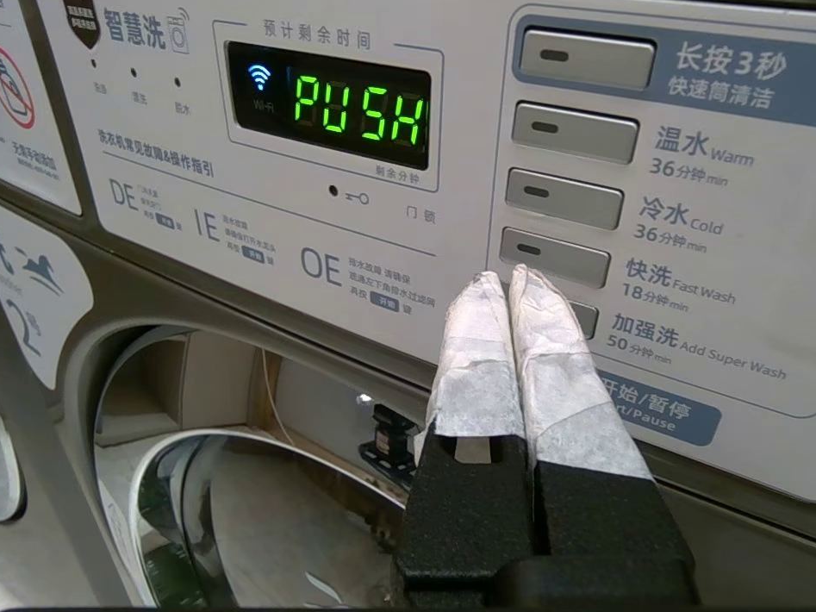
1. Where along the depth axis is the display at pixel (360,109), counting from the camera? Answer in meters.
From the lens, the display at pixel (360,109) is about 0.166 m away.
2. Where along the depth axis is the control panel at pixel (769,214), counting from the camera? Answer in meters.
From the lens, the control panel at pixel (769,214) is about 0.126 m away.
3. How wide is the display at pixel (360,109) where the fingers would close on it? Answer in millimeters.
The display at pixel (360,109) is approximately 27 mm in width.
